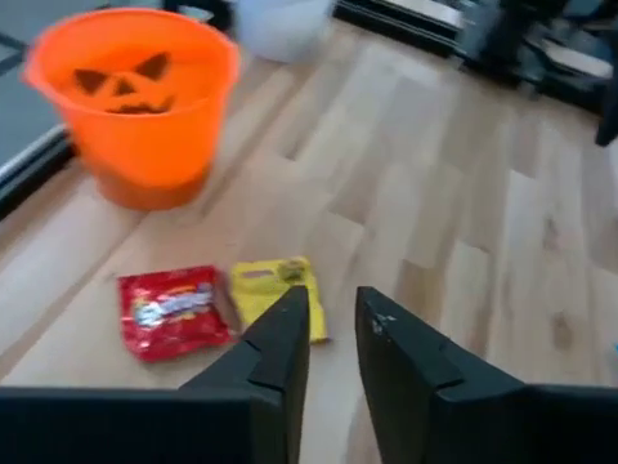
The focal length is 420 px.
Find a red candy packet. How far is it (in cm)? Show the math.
Position in the image: (173, 324)
Edges: (121, 322), (214, 306)
Apparent size = √((214 - 121)² + (322 - 306)²) = 94 px
True size ≈ 6.8 cm
Distance from the camera = focal length × true size / apparent size = 420 × 6.8 / 94 = 30.4 cm
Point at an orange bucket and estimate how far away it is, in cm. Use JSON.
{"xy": [133, 66], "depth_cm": 38.2}
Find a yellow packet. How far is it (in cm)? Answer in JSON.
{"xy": [262, 279], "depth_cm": 33.5}
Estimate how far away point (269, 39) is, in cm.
52.0
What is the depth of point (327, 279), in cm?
36.0
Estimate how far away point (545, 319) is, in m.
0.369
